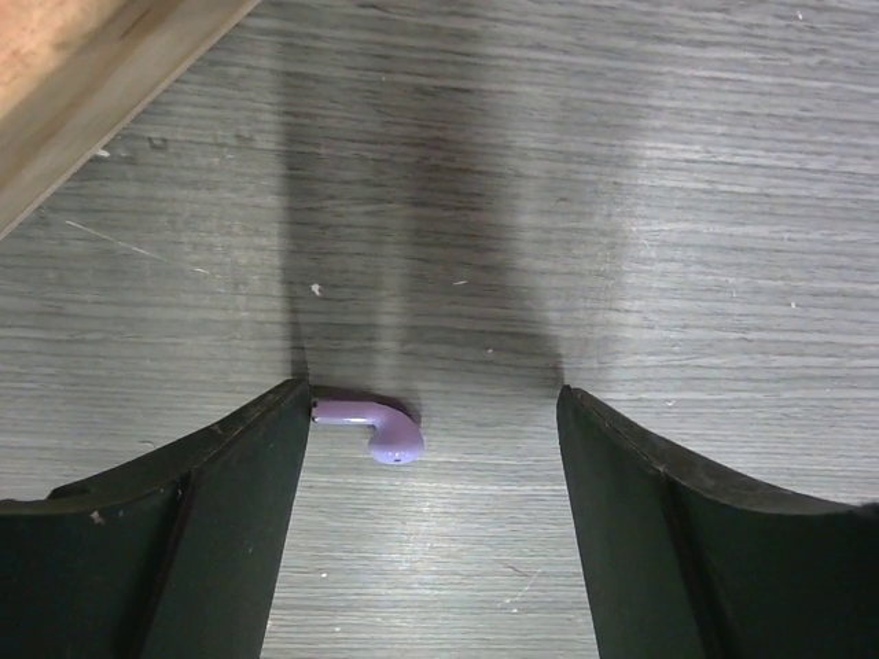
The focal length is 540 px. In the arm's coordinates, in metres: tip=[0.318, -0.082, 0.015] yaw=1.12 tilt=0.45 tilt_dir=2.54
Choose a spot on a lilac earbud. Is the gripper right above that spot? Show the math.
Lilac earbud: at (394, 433)
Where the gripper would land: (431, 387)
Error right in the image ~ -0.010 m
Error up in the image ~ -0.013 m
Image right, in the arm's axes = (cos(yaw), sin(yaw)) = (cos(1.12), sin(1.12)) = (0.436, 0.900)
Image up, in the arm's axes = (-sin(yaw), cos(yaw)) = (-0.900, 0.436)
Move = error right * image right + error up * image up = -0.010 * (0.436, 0.900) + (-0.013) * (-0.900, 0.436) = (0.007, -0.015) m
Target = tip + move = (0.318, -0.082) + (0.007, -0.015) = (0.325, -0.097) m
Length of the move = sqrt(0.007**2 + (-0.015)**2) = 0.017 m
Lined up (within 0.02 m)? 0.017 < 0.02, so yes
